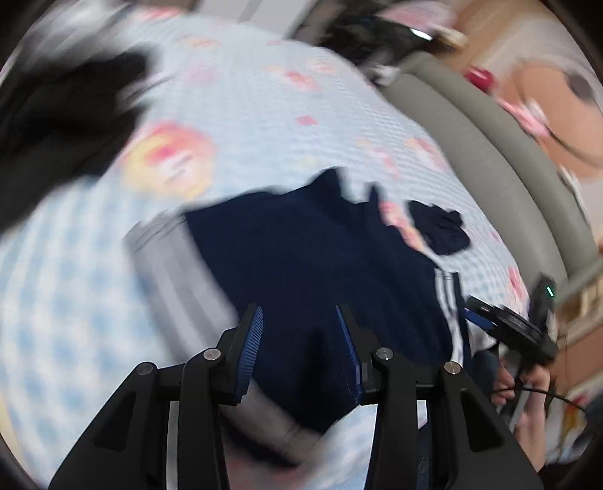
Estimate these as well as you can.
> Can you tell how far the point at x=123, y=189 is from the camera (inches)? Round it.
6 inches.
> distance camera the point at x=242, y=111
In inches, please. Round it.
13 inches.
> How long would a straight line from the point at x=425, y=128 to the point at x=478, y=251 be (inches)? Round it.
31 inches.
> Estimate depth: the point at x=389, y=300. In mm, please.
228 millimetres.
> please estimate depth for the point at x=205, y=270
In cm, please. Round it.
16 centimetres.
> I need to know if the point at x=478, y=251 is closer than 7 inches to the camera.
Nope.
